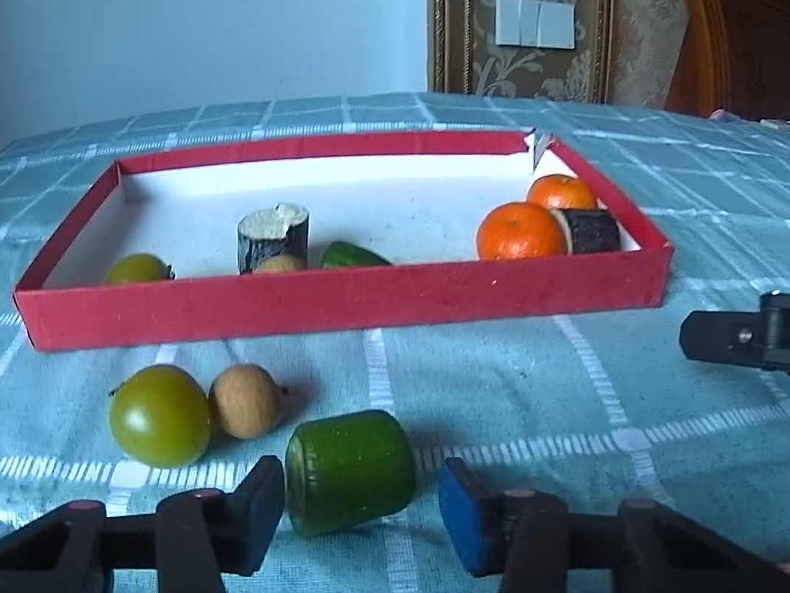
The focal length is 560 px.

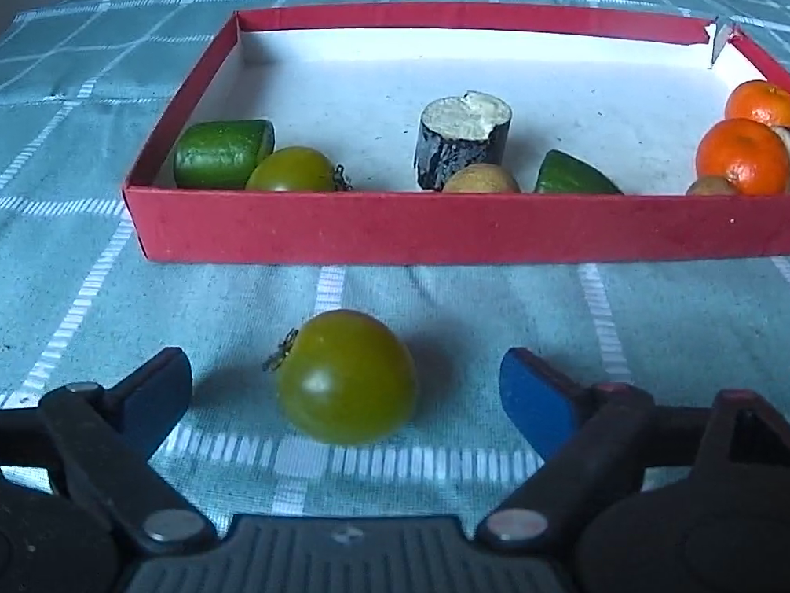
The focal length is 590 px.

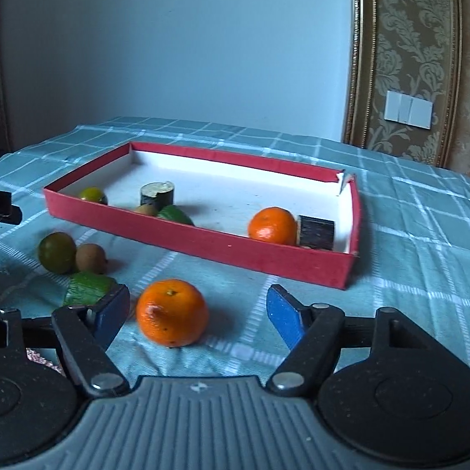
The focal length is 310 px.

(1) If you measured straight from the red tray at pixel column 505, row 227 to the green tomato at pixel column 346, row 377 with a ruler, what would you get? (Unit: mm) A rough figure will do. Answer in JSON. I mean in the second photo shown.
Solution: {"value_mm": 82}
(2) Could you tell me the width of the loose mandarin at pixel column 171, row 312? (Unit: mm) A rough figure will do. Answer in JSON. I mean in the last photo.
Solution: {"value_mm": 44}
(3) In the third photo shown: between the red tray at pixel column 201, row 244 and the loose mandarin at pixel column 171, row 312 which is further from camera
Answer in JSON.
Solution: {"value": "red tray"}
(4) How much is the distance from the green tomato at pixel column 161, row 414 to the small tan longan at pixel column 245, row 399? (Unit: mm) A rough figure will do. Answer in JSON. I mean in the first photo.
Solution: {"value_mm": 30}
